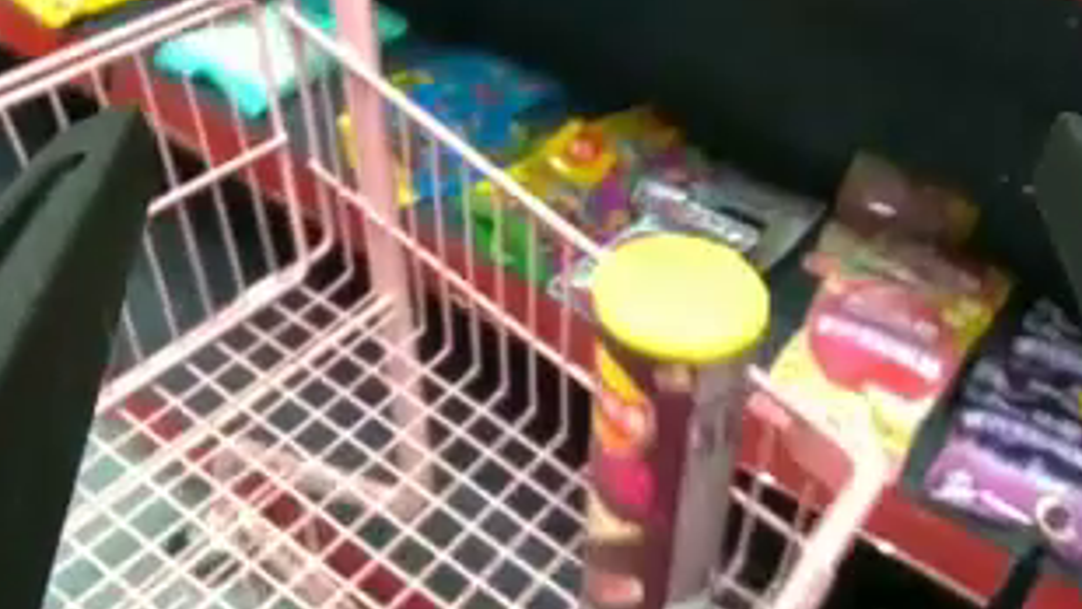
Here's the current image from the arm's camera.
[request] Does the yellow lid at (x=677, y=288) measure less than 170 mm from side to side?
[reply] yes
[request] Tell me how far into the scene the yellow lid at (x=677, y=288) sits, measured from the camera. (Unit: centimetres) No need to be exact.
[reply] Somewhere near 46 cm.
